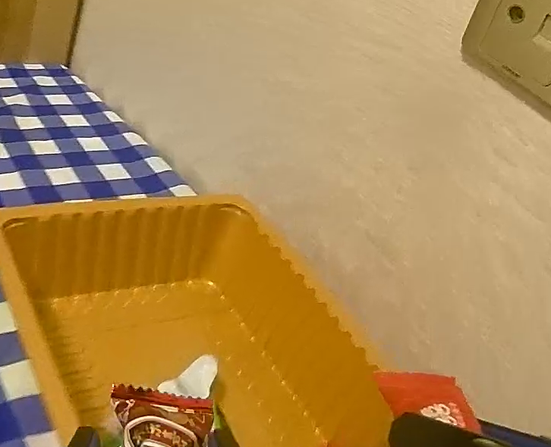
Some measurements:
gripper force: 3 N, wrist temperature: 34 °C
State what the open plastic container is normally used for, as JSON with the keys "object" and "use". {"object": "plastic tray", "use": "holding small items"}
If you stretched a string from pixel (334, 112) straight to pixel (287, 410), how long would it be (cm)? 22.9
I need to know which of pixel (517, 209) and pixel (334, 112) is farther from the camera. pixel (334, 112)
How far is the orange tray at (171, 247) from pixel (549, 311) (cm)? 27.8
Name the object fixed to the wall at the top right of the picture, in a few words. a beige electrical wall plate
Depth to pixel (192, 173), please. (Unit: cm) 58.3
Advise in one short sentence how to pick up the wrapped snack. Grip it gently by the wrapper so that what's inside doesn't get crushed.
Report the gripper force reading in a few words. 3 N
